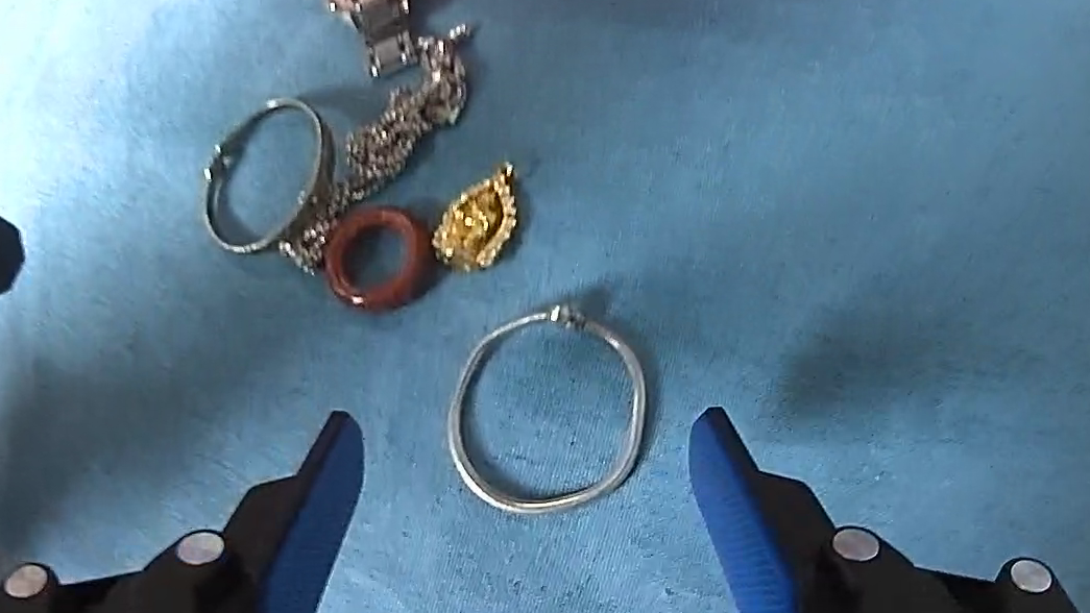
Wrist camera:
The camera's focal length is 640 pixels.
the gold pendant major axis length	29 mm
camera range to the blue blanket located at x=992, y=210	135 mm
